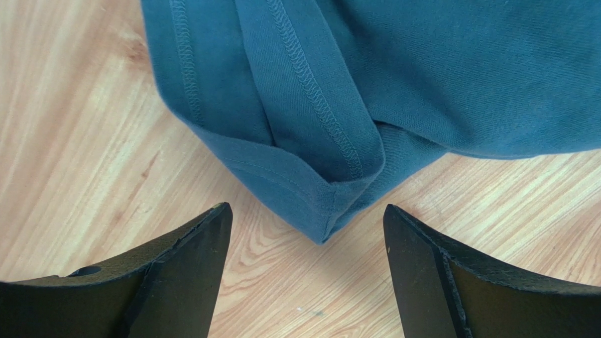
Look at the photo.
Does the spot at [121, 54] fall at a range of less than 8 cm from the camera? No
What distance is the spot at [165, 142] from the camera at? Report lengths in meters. Maybe 0.19 m.
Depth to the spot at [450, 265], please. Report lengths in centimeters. About 8 cm from the camera.
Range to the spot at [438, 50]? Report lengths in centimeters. 14 cm from the camera.
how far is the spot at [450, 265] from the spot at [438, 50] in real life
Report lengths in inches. I get 4 in.
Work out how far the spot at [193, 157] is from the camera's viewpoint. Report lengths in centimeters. It's roughly 19 cm from the lens.
